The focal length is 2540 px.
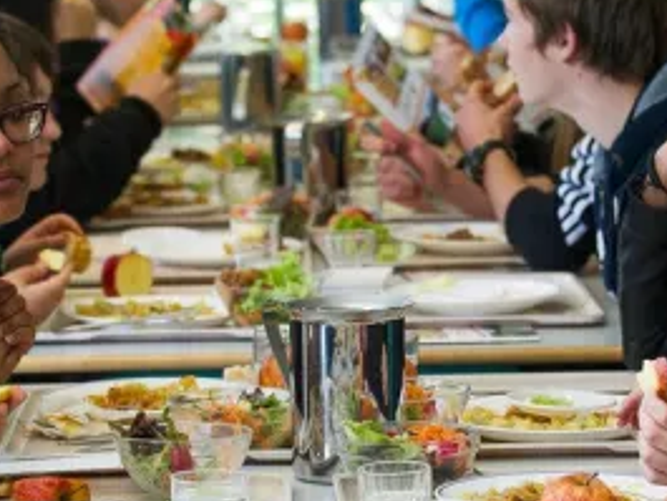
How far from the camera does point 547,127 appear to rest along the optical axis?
6422mm

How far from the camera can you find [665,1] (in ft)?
14.8

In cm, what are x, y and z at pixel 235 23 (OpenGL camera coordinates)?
(-44, 102, -1146)

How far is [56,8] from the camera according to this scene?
586 centimetres

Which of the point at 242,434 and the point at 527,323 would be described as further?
the point at 527,323

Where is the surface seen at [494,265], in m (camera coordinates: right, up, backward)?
(0.32, -0.03, -5.03)

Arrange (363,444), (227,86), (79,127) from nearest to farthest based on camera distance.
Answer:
1. (363,444)
2. (79,127)
3. (227,86)

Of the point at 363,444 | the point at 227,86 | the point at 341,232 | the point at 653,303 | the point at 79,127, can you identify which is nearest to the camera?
the point at 363,444

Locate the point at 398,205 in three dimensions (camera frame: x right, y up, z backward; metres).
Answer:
(0.15, 0.10, -5.88)

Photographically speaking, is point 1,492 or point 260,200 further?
point 260,200

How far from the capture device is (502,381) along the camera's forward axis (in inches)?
144

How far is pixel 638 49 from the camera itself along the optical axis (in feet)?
14.6

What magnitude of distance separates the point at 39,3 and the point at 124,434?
289 cm

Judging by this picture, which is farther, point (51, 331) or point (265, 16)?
point (265, 16)

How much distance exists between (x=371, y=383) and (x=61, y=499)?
0.39 metres

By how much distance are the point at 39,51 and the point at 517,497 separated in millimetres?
2405

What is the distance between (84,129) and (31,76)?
1.24 meters

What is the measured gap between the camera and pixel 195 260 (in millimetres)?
4989

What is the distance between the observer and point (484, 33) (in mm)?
7056

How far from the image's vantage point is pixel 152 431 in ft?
9.83

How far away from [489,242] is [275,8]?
6635 millimetres

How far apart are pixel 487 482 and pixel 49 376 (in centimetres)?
146

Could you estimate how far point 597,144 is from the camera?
477cm
